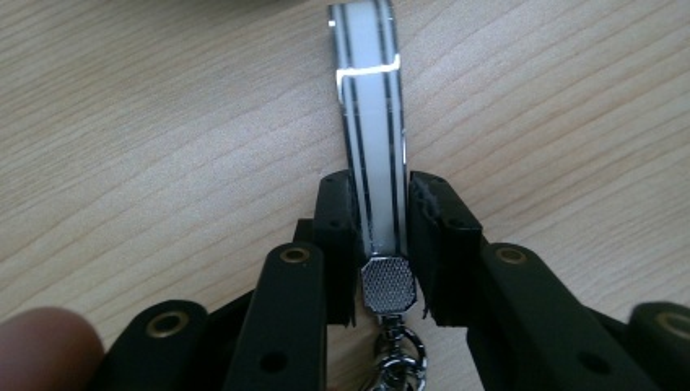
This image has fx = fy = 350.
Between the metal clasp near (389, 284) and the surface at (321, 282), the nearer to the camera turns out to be the surface at (321, 282).
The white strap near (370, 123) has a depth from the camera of 8.4 centimetres.
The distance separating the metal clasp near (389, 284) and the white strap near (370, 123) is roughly 4.0 centimetres.
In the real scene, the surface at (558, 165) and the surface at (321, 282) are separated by 8.8 centimetres, point to point.
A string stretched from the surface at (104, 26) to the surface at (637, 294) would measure 18.8 centimetres.
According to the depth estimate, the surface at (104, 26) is 11.2 centimetres from the camera.
